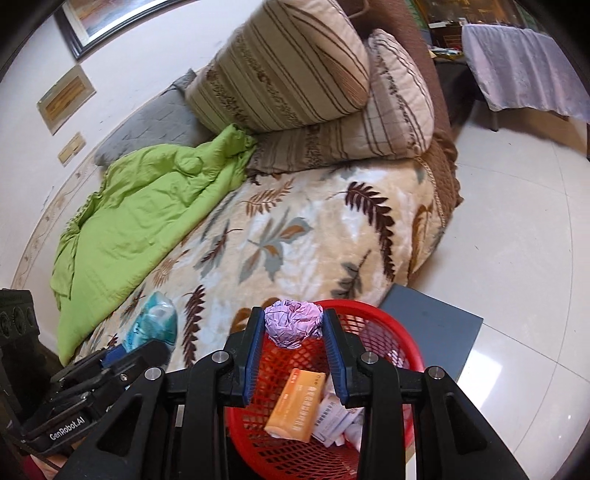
Looking at this photo, what's the depth of the surface at (179, 151)? -> Approximately 74.1 cm
As seen in the photo, which lies farther from the camera: the crumpled purple wrapper at pixel (293, 322) or the orange box at pixel (298, 404)? -> The orange box
What is the distance between the camera and the surface at (344, 211)? -> Approximately 36.4 cm
Estimate how far from the lens the surface at (468, 280) is. -> Approximately 55.3 cm
camera to the surface at (198, 137) distance pls -> Approximately 88.2 cm
